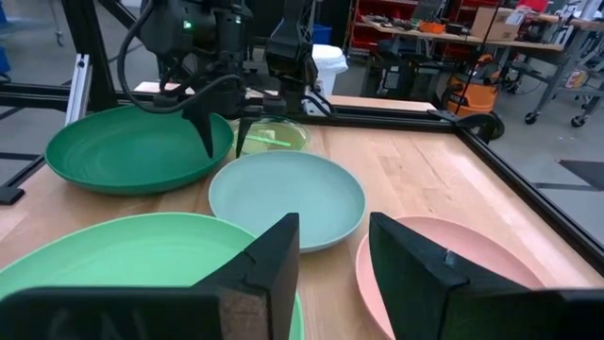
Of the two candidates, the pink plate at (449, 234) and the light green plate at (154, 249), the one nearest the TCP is the light green plate.
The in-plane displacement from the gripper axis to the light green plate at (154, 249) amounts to 15.5 cm to the left and 11.8 cm down.
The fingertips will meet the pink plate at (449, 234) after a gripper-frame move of 16.8 cm to the right, 14.5 cm down and 22.5 cm forward.
